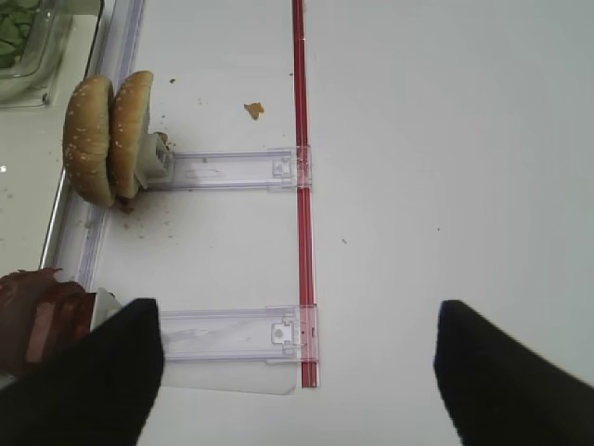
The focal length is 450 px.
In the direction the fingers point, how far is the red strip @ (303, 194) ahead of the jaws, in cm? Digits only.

24.8

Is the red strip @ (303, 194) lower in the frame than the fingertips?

no

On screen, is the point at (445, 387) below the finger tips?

yes

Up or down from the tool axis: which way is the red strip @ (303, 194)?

down

